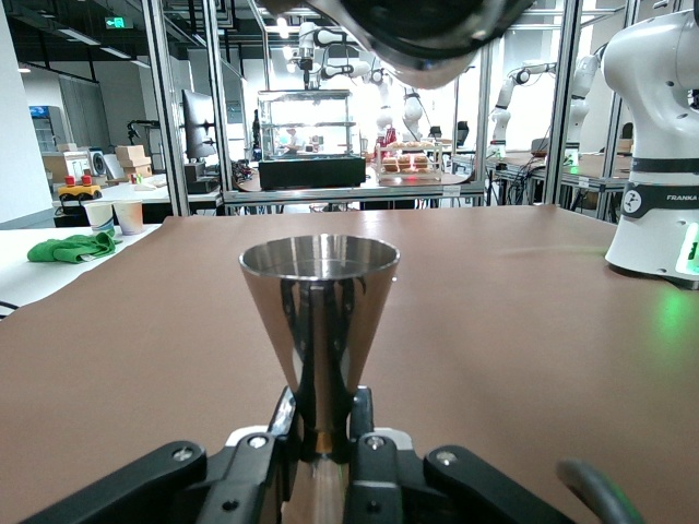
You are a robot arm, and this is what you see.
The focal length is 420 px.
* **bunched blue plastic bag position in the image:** not in this picture
* **the spot at (214, 480)-the spot at (19, 250) closer to camera:** the spot at (214, 480)
* **sensor-to-jigger distance:** 106 millimeters
